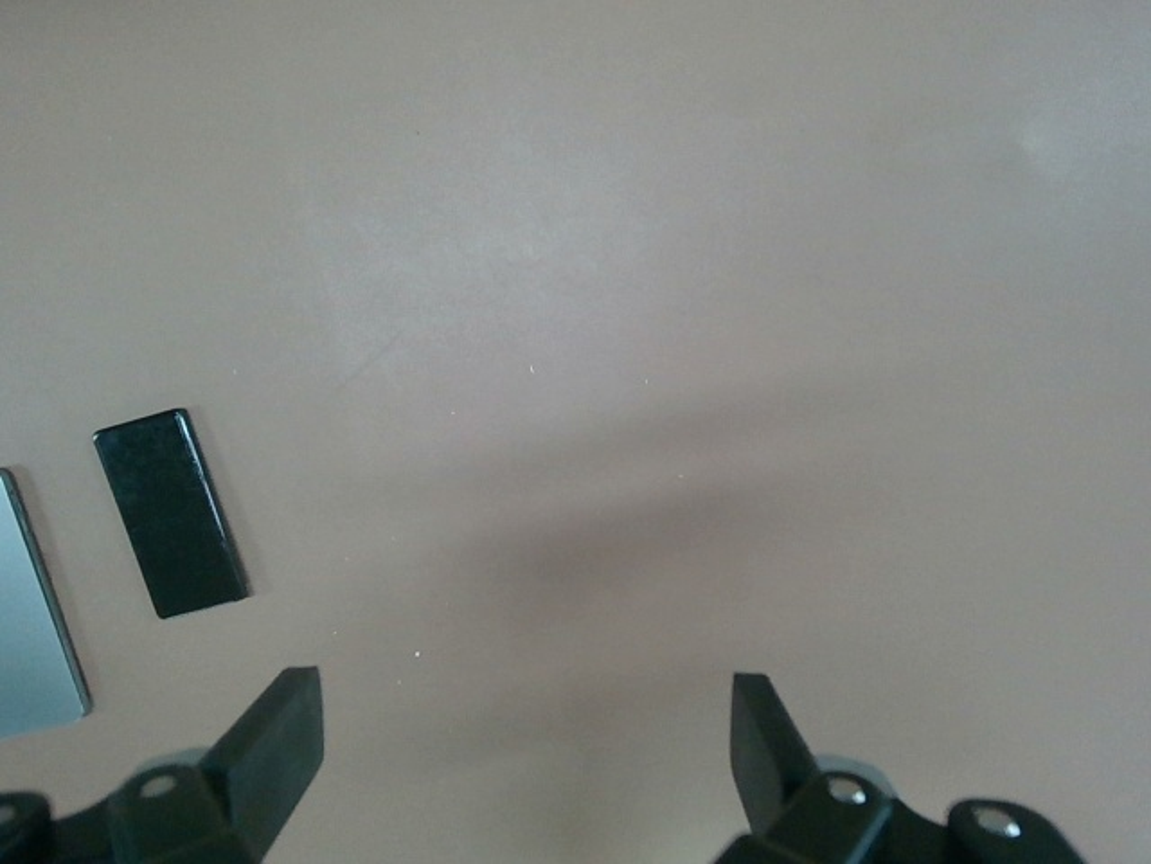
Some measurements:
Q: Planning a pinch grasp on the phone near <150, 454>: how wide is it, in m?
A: approx. 0.078 m
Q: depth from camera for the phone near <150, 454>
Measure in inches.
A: approx. 21.1 in
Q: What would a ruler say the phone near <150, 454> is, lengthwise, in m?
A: approx. 0.156 m
